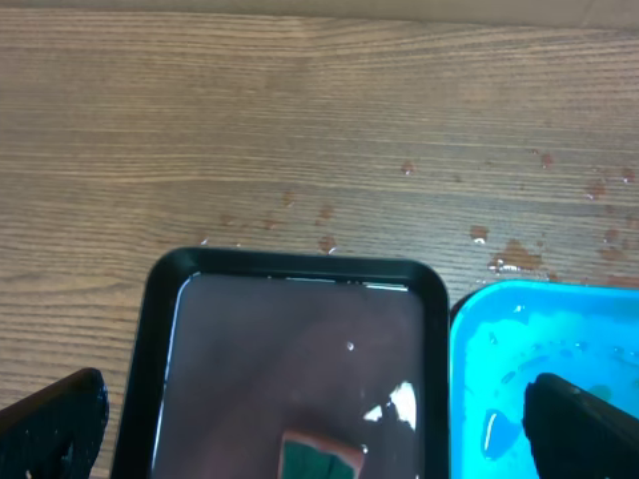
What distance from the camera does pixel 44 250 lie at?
1.074ft

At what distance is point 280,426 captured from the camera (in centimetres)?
27.4

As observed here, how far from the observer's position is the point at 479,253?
308mm

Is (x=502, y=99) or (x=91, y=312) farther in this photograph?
(x=502, y=99)

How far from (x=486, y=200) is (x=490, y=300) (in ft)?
0.260

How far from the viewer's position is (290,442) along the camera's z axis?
249mm

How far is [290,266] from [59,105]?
0.258 meters

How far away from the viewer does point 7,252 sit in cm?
32.9

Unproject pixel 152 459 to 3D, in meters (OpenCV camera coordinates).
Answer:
(-0.106, 0.139, 0.270)

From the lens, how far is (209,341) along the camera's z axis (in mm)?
293

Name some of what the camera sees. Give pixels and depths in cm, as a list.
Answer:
- black tray (151, 359): 27.3 cm
- green sponge (318, 458): 24.2 cm

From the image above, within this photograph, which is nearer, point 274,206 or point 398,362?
point 398,362

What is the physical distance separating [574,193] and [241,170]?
0.823 feet

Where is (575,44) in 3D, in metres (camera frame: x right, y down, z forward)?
(0.215, -0.164, 0.361)

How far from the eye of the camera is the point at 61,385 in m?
0.083

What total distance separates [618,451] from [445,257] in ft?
0.807

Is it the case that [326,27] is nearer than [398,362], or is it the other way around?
[398,362]

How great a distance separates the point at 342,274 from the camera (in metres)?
0.292
